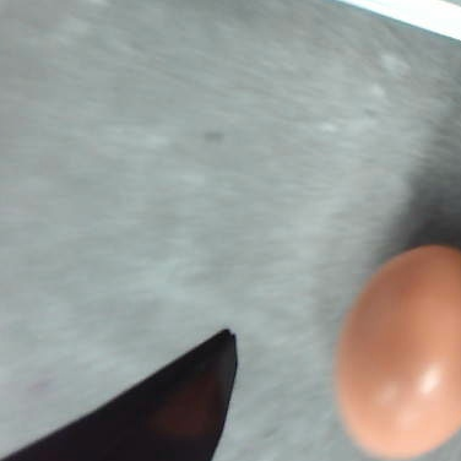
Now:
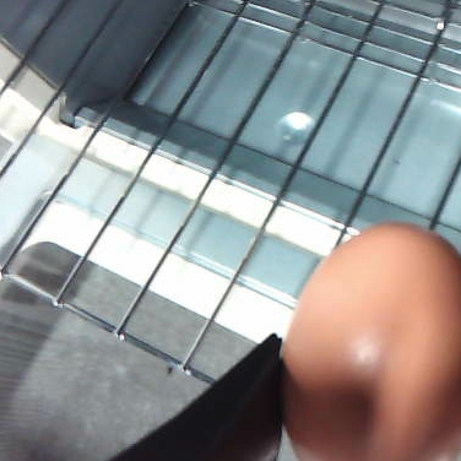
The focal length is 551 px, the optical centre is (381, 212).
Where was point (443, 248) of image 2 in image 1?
moved
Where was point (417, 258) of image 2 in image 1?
moved
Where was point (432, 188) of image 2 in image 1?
out of view
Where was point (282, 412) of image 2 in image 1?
on the gripper
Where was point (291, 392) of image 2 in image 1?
on the gripper
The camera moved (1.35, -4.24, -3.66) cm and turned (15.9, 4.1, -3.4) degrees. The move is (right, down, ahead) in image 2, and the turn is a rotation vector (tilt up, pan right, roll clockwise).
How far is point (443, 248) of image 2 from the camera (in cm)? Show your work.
Same point in image 1: it moved, so can't triangulate
Depth by eye ≈ 11.6 cm
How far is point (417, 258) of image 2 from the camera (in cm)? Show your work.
Same point in image 1: it moved, so can't triangulate
Depth by eye ≈ 11.0 cm
